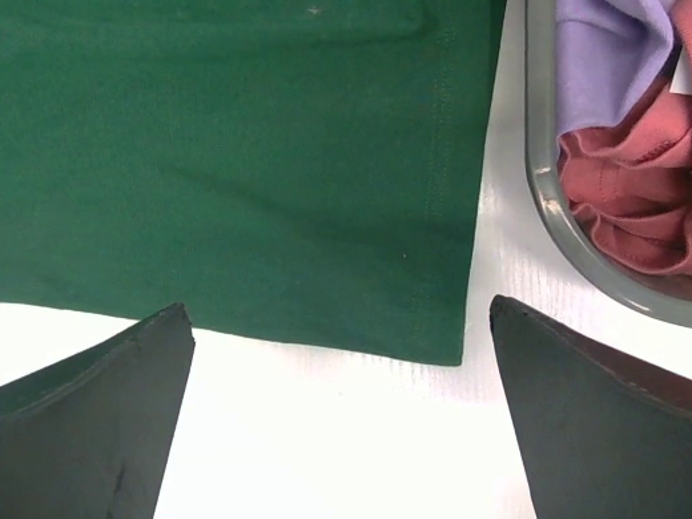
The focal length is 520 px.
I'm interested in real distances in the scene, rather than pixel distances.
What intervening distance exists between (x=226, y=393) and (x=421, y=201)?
13.5 cm

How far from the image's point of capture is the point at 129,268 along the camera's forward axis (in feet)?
0.862

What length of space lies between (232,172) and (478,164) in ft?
0.378

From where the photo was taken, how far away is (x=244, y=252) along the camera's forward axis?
0.825ft

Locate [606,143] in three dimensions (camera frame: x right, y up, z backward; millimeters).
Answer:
(86, 39, -171)

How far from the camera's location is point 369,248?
241mm

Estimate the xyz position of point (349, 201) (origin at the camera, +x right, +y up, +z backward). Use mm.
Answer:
(2, 27, -240)

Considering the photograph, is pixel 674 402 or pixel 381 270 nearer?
pixel 674 402

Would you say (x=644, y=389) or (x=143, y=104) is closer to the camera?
(x=644, y=389)

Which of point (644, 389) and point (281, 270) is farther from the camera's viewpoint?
point (281, 270)

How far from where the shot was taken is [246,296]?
25.4cm

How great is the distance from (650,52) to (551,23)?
3.1 centimetres

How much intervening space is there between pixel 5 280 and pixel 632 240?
307 mm

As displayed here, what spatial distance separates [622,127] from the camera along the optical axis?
0.169 metres

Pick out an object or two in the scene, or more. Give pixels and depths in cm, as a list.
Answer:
- grey-rimmed bin (539, 176): 16.7 cm
- purple cloth (612, 3): 16.0 cm

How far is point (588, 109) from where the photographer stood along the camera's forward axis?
0.171 m

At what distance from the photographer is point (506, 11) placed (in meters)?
0.222

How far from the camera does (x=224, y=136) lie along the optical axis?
24.9 cm
